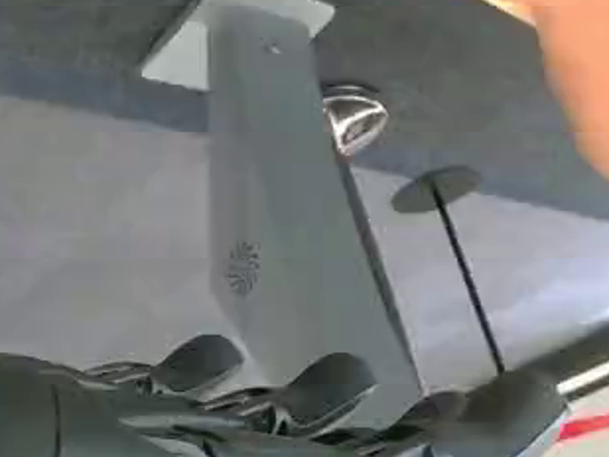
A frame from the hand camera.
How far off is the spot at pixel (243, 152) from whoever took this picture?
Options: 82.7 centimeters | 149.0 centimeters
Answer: 149.0 centimeters
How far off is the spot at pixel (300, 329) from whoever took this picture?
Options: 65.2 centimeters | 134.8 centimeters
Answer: 134.8 centimeters
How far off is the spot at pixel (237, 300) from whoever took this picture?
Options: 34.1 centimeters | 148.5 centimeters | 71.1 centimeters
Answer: 148.5 centimeters
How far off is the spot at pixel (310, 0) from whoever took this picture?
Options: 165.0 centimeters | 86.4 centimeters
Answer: 165.0 centimeters
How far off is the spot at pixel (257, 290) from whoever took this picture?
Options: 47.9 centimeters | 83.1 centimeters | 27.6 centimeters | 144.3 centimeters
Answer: 144.3 centimeters
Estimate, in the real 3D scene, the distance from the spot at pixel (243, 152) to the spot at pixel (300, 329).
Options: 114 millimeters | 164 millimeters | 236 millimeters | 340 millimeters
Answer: 340 millimeters
